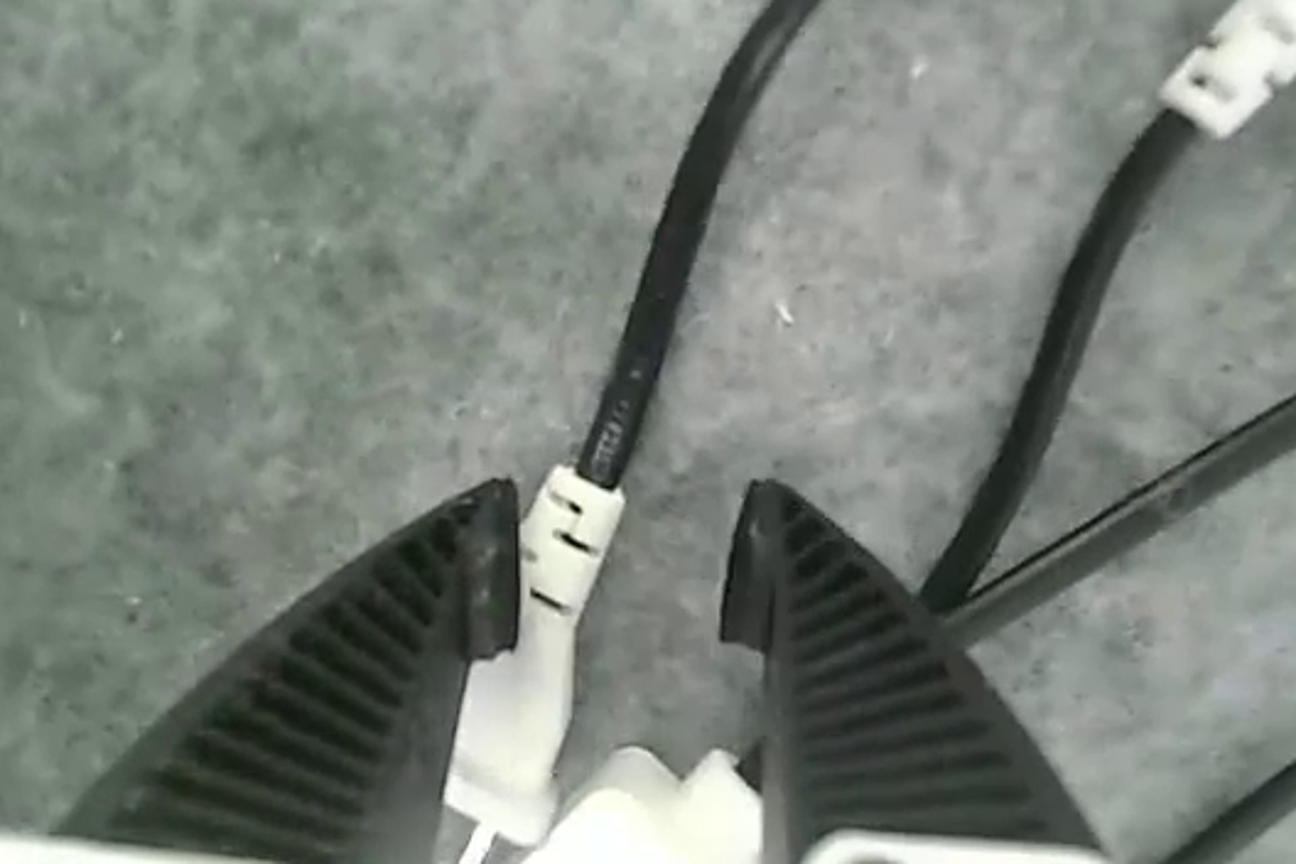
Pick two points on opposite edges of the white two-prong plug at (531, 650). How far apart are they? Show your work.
True span ≈ 4.7 cm
Opposite edges: (489, 829), (574, 471)
Span in the image = sqrt((574 - 489)^2 + (829 - 471)^2) = 368 px
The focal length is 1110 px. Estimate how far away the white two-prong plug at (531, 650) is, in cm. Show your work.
Depth = focal length * true span / span in the image = 1110 * 4.7 / 368 = 14.2 cm
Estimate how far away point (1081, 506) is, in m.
0.14
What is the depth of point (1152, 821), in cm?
15.2
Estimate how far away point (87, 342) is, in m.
0.14
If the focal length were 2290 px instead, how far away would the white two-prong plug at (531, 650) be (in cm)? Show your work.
Depth = focal length * true span / span in the image = 2290 * 4.7 / 368 = 29.2 cm
